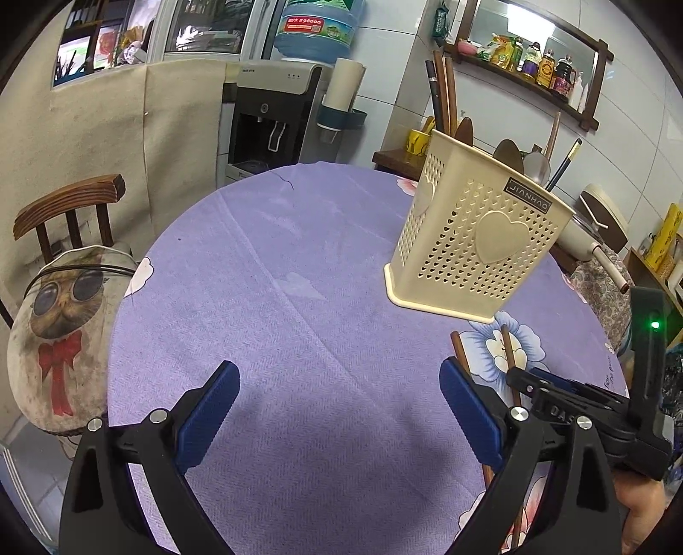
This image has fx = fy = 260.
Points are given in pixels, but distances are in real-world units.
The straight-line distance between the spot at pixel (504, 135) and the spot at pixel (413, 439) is 126.4 cm.
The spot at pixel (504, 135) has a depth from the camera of 86.3 cm.
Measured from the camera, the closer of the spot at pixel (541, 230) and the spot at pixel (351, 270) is the spot at pixel (541, 230).
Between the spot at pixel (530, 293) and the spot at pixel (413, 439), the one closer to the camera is the spot at pixel (413, 439).
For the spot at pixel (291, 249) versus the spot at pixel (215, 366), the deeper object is the spot at pixel (291, 249).
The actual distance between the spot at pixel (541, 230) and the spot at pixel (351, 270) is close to 19.0 cm.
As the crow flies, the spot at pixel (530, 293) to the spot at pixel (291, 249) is 35.8 cm.
